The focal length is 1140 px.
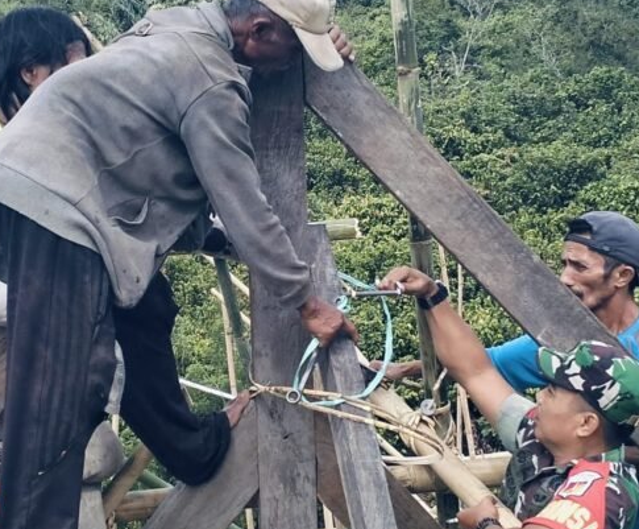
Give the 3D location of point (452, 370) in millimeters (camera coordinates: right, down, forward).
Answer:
(295, 234, 2536)

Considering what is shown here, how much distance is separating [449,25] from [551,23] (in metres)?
2.18

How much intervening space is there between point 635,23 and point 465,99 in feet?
17.0

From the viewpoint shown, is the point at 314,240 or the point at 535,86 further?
the point at 535,86

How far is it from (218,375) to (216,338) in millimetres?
961

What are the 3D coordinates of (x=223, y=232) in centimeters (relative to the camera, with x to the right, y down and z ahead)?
(-22, -7, 254)

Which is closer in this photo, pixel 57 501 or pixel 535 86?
pixel 57 501

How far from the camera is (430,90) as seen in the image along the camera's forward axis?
2240 centimetres

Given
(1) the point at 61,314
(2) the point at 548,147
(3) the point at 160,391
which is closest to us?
(1) the point at 61,314

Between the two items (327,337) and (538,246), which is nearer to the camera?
(327,337)

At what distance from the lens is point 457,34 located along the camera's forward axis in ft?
80.6

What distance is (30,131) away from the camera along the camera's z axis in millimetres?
2059

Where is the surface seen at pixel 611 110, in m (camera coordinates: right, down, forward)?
(5.03, -2.65, 19.79)

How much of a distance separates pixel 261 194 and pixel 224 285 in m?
1.28

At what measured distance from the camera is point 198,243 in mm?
2456

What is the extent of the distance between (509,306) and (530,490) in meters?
0.36

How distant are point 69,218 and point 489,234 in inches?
32.3

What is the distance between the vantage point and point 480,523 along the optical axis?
2.06 meters

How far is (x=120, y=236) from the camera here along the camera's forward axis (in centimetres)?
209

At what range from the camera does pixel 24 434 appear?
6.87ft

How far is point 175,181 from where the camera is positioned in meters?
2.15

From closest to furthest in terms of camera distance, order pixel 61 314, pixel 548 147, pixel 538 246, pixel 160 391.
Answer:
pixel 61 314 < pixel 160 391 < pixel 538 246 < pixel 548 147

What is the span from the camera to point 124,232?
82.8 inches
